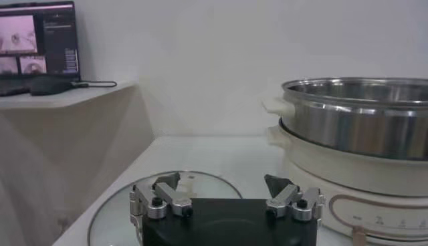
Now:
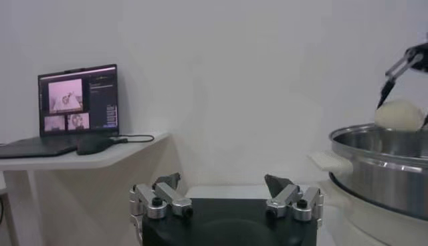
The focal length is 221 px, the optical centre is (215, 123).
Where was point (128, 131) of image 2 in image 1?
[91, 78]
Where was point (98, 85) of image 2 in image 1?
[54, 24]
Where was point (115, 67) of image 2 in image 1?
[72, 5]
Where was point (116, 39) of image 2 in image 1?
out of view
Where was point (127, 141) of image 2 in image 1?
[88, 86]
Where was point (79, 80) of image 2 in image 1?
[31, 17]
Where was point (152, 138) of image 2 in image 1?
[115, 84]
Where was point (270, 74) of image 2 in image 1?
[240, 26]
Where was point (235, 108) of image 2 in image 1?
[203, 59]
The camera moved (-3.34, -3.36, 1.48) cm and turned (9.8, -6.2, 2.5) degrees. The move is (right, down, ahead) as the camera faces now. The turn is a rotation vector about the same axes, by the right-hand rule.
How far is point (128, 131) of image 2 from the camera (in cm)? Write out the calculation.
Match in image 1: (91, 78)
Lens distortion: small
Without the rotation = (91, 78) rotated by (-9.8, 6.2, -2.5) degrees = (122, 122)
Parallax in y = 122 - 131 = -9 px, too small to triangulate
Depth by eye ≈ 85.4 cm
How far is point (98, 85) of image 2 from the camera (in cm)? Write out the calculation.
Match in image 1: (54, 24)
Lens distortion: small
Without the rotation = (54, 24) rotated by (-9.8, 6.2, -2.5) degrees = (92, 77)
Parallax in y = 77 - 85 = -8 px, too small to triangulate
Depth by eye ≈ 84.0 cm
